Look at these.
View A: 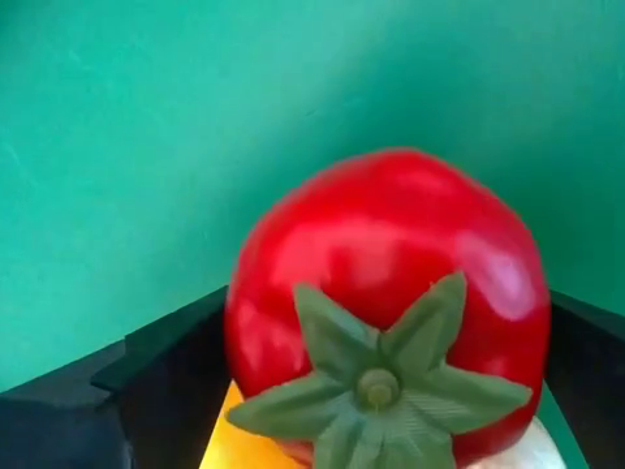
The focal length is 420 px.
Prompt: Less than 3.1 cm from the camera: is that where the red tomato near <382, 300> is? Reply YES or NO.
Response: NO.

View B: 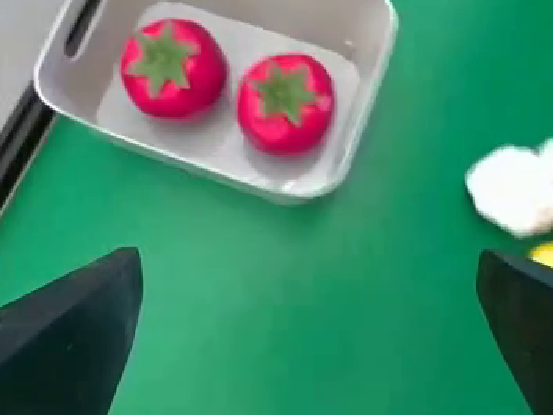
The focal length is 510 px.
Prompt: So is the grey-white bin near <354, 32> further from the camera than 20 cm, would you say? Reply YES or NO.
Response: YES.

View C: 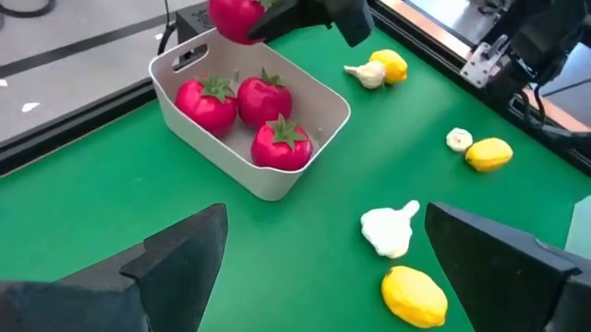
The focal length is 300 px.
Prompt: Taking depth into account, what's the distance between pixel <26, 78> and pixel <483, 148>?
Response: 174.8 cm.

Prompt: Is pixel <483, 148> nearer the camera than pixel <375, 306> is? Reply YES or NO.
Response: NO.

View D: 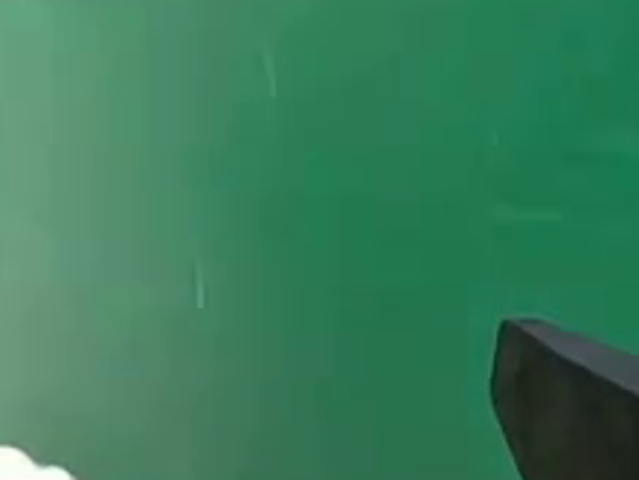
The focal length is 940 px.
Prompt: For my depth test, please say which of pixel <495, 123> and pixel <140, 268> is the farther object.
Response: Pixel <495, 123>.

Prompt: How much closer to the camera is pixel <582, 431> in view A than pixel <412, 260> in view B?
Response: 27.3 cm.

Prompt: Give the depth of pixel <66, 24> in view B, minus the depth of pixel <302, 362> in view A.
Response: 23.5 cm.

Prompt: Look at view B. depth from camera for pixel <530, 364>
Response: 9.3 cm.

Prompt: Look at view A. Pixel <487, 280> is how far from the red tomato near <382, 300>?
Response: 1.8 cm.

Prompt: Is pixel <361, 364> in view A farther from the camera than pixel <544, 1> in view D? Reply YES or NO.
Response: NO.

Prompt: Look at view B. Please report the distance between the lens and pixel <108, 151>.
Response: 37.3 cm.

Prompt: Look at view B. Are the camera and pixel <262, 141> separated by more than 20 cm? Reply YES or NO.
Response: YES.

